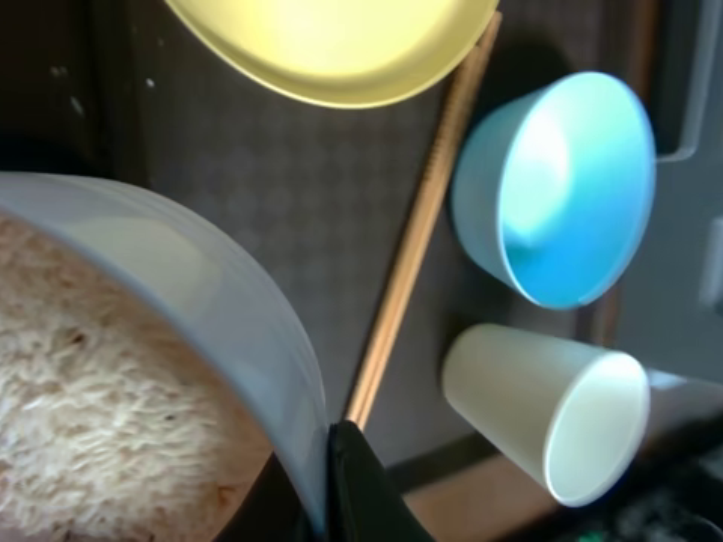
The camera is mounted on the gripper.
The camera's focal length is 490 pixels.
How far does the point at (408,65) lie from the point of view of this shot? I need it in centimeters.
That's 23.6 centimeters.

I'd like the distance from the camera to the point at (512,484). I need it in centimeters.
I'd say 36.4 centimeters.

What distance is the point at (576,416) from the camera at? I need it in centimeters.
The depth is 27.7 centimeters.

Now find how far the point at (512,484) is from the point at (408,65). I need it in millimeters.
About 297 millimeters.

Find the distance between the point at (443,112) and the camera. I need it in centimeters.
26.1 centimeters or so.

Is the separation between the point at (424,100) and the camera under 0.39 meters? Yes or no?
Yes

